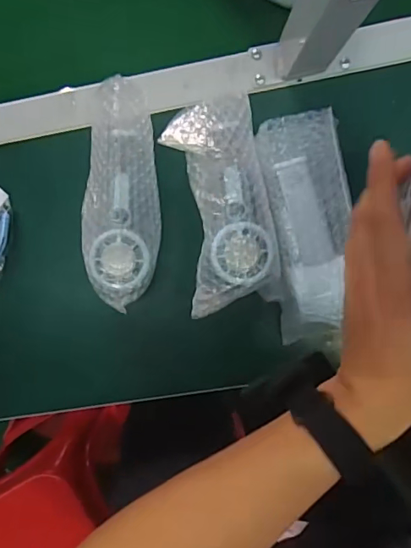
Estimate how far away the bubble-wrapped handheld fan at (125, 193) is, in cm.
46.9
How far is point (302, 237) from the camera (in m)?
0.44
